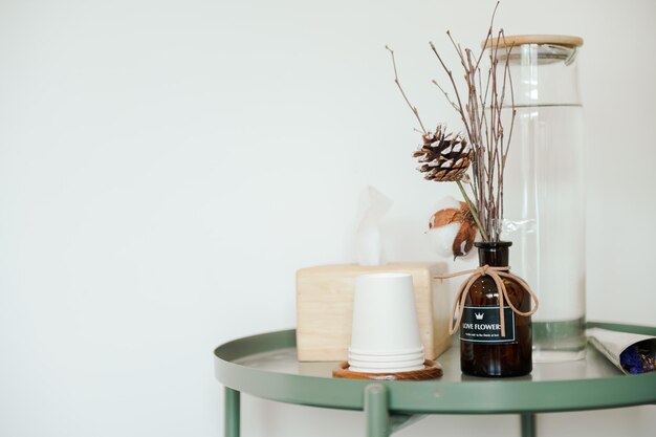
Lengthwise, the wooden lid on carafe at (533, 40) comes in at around 0.1m.
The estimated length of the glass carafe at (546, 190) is 0.3m.
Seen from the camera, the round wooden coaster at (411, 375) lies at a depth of 1.1m.
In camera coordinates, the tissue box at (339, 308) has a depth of 1.3m.
